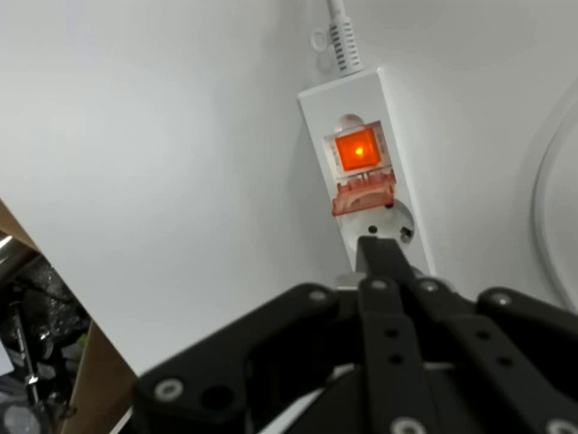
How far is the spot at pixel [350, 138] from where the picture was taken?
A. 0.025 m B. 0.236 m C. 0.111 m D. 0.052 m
B

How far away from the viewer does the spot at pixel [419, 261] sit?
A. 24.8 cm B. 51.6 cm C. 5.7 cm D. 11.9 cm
A

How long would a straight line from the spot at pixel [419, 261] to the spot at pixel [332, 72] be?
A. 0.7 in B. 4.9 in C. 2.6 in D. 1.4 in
B

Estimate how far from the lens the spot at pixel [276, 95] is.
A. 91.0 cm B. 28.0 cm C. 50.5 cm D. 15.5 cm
B

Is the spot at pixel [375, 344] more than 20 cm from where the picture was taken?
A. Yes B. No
B

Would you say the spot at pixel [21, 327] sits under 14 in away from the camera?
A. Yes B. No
B

